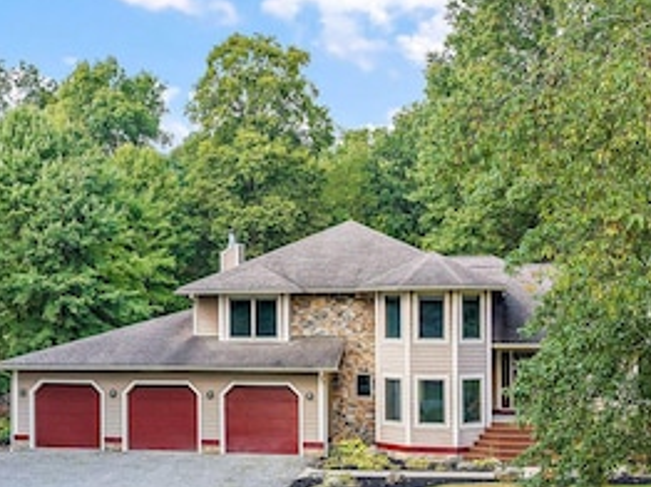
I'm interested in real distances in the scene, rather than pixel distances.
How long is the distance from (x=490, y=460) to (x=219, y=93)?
87.7 ft

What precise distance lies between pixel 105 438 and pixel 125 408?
43.8 inches

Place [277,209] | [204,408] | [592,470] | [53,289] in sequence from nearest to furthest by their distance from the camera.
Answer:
[592,470] < [204,408] < [53,289] < [277,209]

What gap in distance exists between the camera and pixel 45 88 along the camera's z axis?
63.0m

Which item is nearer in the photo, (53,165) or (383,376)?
(383,376)

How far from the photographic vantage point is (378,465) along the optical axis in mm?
22260

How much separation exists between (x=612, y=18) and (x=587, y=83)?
4.09ft

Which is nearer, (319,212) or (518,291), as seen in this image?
(518,291)

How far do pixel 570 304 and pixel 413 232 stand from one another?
33090 mm

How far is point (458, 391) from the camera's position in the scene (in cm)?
2353

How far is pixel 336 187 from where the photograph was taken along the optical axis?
44667 millimetres

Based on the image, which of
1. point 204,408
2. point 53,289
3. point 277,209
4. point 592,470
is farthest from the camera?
point 277,209

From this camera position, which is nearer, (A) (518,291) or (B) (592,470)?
(B) (592,470)

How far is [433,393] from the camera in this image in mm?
23706

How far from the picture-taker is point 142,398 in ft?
79.6

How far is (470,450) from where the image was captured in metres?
23.8

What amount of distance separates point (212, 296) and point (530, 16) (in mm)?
13751

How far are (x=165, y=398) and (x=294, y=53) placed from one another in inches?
1002

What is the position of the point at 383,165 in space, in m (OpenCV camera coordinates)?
(2.84, -4.12, 47.21)

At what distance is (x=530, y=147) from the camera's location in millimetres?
8286

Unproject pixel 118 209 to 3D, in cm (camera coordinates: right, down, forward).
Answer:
(-811, -132, 3205)

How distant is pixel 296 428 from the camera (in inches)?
938

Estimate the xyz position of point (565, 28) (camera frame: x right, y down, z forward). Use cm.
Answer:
(222, -205, 896)
